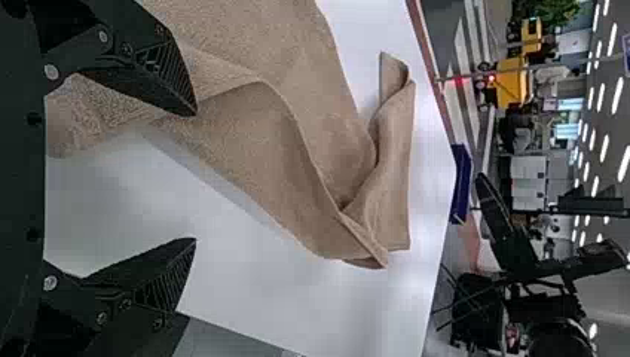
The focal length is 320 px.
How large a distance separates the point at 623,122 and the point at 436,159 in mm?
8018

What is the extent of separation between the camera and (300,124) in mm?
344

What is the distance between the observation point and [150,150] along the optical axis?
217mm

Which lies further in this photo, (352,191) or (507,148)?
(507,148)

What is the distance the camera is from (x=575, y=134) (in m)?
7.646

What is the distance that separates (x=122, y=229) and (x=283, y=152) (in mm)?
155

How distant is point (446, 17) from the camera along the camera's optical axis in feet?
12.680

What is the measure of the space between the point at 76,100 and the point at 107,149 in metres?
0.032

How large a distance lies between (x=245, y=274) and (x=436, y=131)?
624mm

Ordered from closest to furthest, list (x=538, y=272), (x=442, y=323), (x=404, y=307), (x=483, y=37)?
(x=538, y=272), (x=404, y=307), (x=442, y=323), (x=483, y=37)

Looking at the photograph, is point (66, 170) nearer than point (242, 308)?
Yes

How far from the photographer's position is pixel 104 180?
195 millimetres

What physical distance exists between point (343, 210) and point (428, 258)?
46.8 centimetres

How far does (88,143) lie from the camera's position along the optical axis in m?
0.186

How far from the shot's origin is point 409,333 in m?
0.664

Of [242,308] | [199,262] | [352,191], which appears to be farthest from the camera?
[352,191]

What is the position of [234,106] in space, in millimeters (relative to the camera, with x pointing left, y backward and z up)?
(67, -266, 58)

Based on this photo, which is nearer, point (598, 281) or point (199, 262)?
point (199, 262)

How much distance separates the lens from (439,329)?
429.1cm

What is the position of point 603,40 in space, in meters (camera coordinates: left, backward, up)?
(-7.173, -7.929, 3.384)

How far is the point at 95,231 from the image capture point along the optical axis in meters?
0.192

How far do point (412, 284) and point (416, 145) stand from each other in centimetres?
29.0

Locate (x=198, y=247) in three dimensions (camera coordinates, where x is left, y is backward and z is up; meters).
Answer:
(0.091, -0.250, -0.055)
